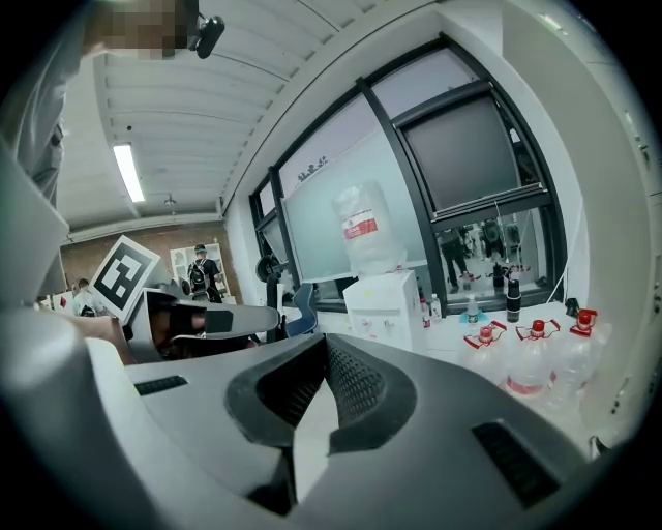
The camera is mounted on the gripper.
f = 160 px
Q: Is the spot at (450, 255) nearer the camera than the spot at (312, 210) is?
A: yep
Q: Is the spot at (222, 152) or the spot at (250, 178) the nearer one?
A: Going with the spot at (222, 152).
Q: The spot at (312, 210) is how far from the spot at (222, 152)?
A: Best guess: 173 centimetres.
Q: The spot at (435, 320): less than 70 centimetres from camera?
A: nope
